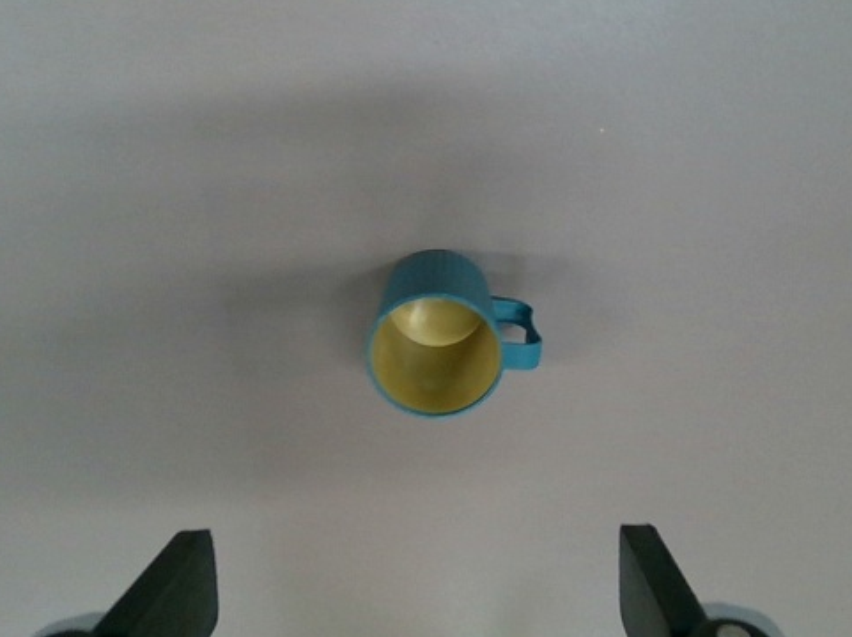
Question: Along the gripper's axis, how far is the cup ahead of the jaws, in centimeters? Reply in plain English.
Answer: The fingertips would come level with the cup after a forward move of 33.0 cm.

